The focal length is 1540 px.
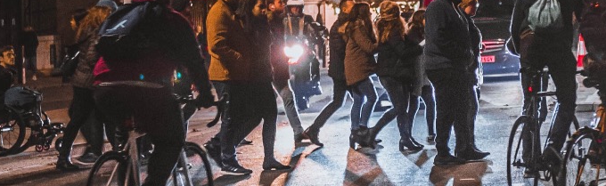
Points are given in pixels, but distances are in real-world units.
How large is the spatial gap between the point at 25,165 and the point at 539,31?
6127mm

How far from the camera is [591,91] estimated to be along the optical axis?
21.6 metres

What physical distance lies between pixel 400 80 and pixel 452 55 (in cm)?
206

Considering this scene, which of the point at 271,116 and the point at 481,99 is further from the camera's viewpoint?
the point at 481,99

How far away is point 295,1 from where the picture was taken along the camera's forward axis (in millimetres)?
25070

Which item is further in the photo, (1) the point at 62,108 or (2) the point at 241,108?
(1) the point at 62,108

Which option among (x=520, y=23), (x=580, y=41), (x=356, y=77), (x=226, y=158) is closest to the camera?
(x=520, y=23)

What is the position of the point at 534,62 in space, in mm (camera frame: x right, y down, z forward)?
(1585, -208, 10517)

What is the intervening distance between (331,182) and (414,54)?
287cm

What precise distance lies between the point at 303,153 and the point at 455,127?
7.06 feet

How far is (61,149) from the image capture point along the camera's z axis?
13747mm

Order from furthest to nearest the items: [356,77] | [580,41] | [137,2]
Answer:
1. [580,41]
2. [356,77]
3. [137,2]

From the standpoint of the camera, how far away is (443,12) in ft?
41.7

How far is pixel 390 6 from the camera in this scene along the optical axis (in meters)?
15.0

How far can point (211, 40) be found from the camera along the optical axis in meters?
13.3

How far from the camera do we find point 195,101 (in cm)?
874

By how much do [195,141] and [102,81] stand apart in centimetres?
856

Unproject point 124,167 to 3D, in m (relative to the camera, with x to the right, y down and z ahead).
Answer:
(-0.93, 0.39, 8.11)

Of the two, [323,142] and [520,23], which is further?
[323,142]

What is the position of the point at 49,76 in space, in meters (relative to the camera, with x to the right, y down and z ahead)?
(-5.86, -0.37, 36.14)

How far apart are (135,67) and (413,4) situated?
34886 mm

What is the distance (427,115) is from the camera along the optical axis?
15.4 meters

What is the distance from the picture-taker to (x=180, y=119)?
8.37m
